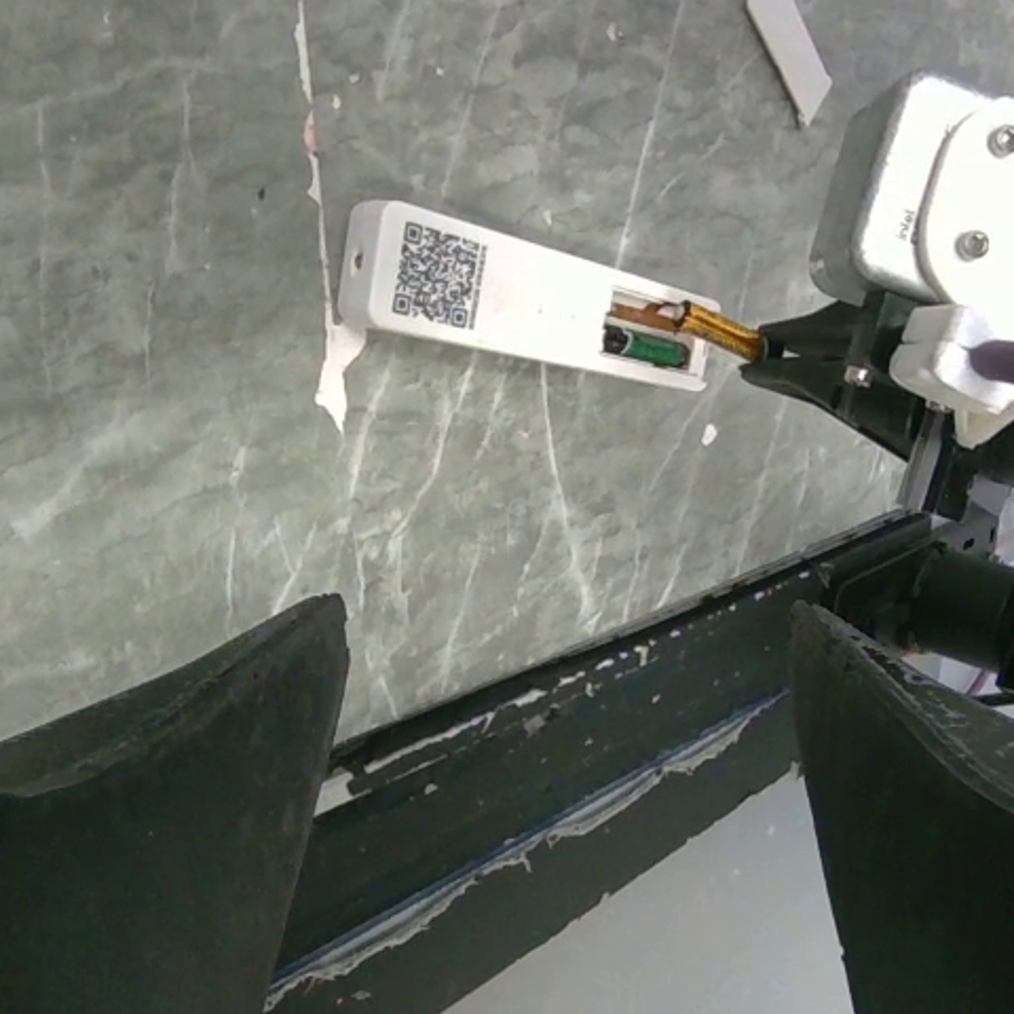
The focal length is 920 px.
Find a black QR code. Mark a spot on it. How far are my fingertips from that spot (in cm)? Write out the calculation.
Where the fingertips would meet: pixel (564, 620), depth ≈ 14.9 cm
Black QR code: pixel (438, 254), depth ≈ 26.0 cm
Ahead = object depth − fingertip depth = 26.0 − 14.9 = 11.1 cm
Right of the fingertips ≈ -4.1 cm
Down from the fingertips ≈ -9.1 cm
Straight-line distance = √(ahead² + right² + down²) = √(11.1² + (-4.1)² + (-9.1)²) = 14.9 cm
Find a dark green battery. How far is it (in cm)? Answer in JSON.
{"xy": [662, 353], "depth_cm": 33.4}
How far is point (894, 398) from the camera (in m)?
0.225
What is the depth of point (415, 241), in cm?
25.4
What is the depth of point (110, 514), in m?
0.233
